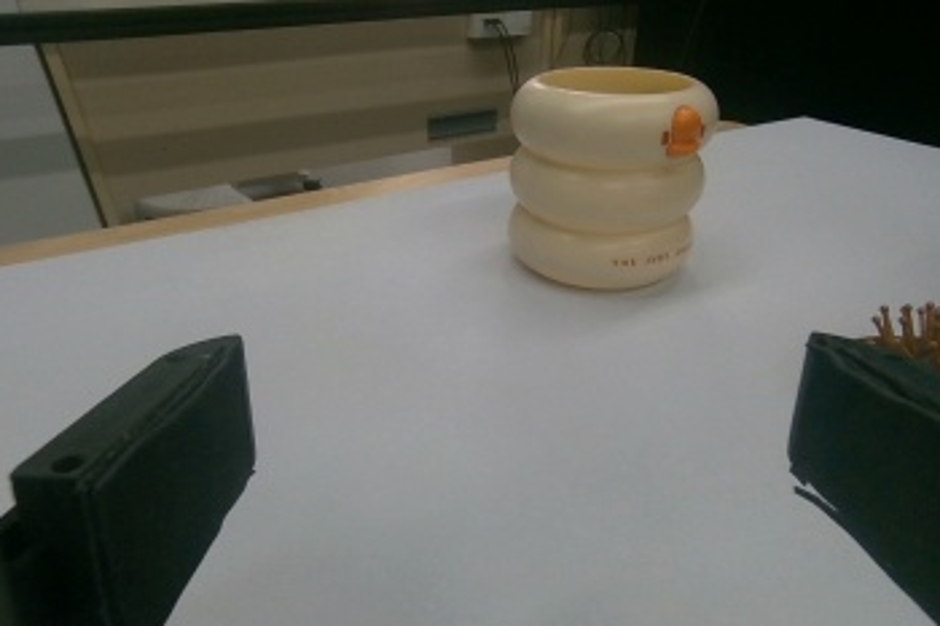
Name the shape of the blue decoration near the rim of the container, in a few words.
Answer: The decoration is orange, not blue.
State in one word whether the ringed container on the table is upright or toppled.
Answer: Upright
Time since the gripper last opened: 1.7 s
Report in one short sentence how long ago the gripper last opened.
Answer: The gripper last opened 1.7 s ago.
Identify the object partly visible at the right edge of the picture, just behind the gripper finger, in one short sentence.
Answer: It looks like a brush with brown, ball-tipped bristles.
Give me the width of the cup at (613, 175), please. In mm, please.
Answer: 96 mm
